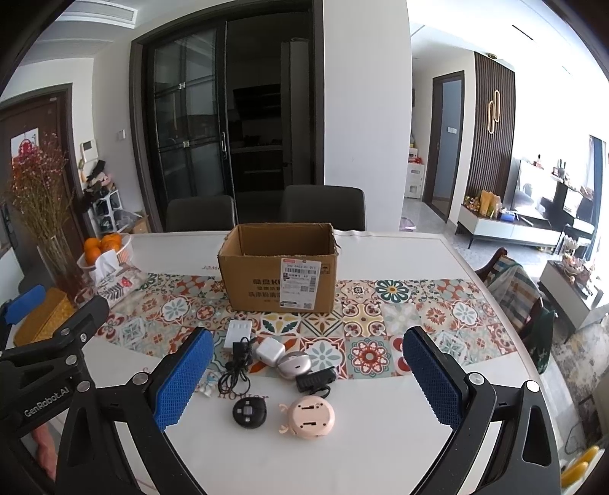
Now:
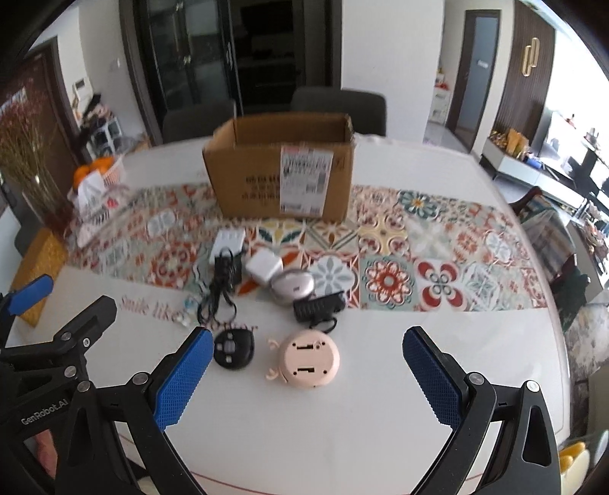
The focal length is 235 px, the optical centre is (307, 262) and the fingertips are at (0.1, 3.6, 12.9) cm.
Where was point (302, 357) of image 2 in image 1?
[306, 415]
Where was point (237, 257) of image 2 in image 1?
[250, 343]
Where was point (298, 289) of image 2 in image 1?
[299, 367]
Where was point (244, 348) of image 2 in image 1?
[259, 411]
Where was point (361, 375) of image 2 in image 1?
[353, 427]
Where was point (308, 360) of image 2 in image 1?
[311, 416]
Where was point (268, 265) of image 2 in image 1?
[274, 349]
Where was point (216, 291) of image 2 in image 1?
[236, 369]
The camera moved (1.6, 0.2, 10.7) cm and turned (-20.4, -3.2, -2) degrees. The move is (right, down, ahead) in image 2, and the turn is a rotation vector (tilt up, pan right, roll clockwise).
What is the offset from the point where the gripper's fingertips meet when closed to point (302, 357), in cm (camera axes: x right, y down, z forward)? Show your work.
In image 1: (306, 415)
Lens distortion: too large to triangulate
Estimated depth ≈ 25.1 cm
Right of the camera ≈ -0.6 cm
Down from the camera ≈ 10.8 cm
From the fingertips = (right, down, depth) − fingertips = (-0.6, 10.8, 25.1) − (0.1, 3.6, 12.9) = (-0.7, 7.2, 12.2) cm
Between the fingers? no
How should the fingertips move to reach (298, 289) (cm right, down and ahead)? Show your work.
In image 1: (299, 367)
Lens distortion: too large to triangulate
Estimated depth ≈ 31.4 cm
Right of the camera = (x − centre x) × depth / focal length = (298 − 307) × 31.4 / 235 = -1.2 cm
Down from the camera = (y − centre y) × depth / focal length = (289 − 262) × 31.4 / 235 = 3.6 cm
From the fingertips = (right, down, depth) − fingertips = (-1.2, 3.6, 31.4) − (0.1, 3.6, 12.9) = (-1.3, 0.0, 18.5) cm
Between the fingers? no
